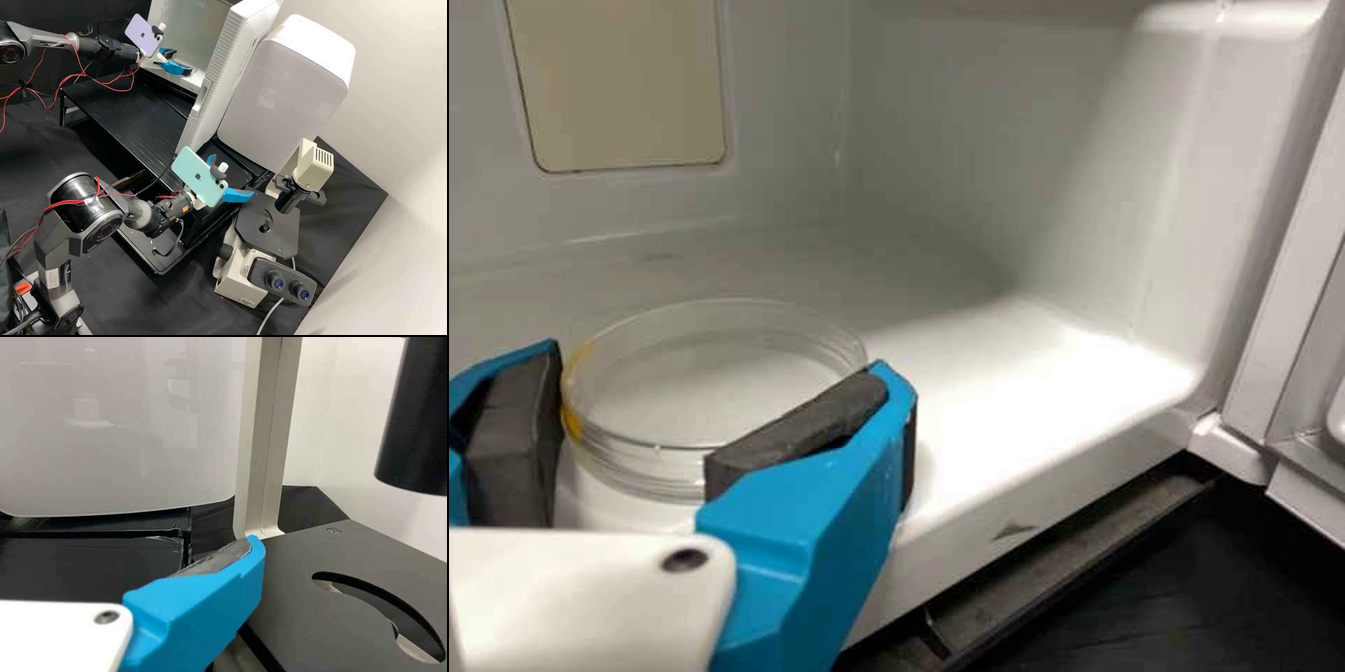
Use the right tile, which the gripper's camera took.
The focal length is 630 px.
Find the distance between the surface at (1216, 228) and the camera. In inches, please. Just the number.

7.9

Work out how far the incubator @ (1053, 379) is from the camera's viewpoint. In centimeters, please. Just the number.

21.2

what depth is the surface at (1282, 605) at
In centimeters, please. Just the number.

21.3

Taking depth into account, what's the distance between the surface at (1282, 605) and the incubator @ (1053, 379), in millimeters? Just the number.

109

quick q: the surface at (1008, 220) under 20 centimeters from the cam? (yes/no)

no

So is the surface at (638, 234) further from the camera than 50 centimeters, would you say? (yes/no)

no

